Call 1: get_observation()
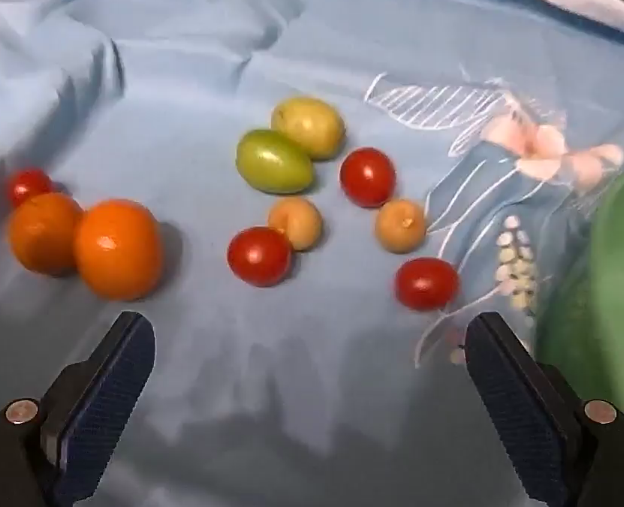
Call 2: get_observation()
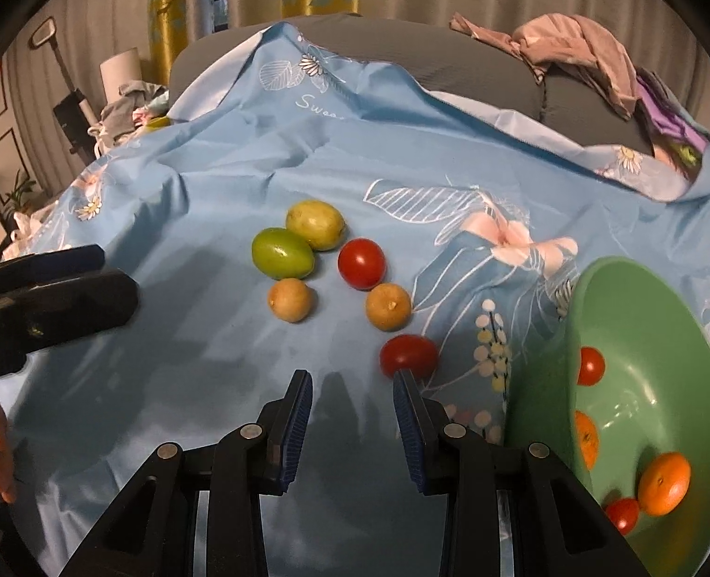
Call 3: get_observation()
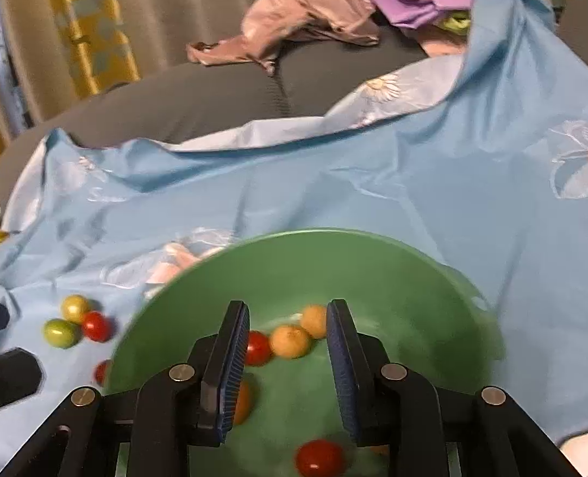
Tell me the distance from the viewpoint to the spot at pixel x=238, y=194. 470 mm
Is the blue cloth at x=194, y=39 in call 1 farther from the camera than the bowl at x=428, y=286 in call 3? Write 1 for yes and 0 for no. 1
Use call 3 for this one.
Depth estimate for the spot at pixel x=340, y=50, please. 526 mm
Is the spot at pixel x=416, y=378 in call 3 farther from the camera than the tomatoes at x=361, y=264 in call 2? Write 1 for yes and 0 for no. 0
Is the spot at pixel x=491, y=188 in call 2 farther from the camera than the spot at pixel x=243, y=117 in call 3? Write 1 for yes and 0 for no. 0
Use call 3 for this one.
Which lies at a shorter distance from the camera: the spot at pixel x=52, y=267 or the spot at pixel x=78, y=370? the spot at pixel x=78, y=370
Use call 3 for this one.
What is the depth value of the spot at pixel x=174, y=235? 421 mm
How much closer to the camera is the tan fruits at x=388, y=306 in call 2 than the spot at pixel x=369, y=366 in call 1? 44 mm
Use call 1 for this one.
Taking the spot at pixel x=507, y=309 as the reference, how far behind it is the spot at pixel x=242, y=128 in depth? 97 mm
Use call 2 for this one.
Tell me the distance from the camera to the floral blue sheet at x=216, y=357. 152 mm
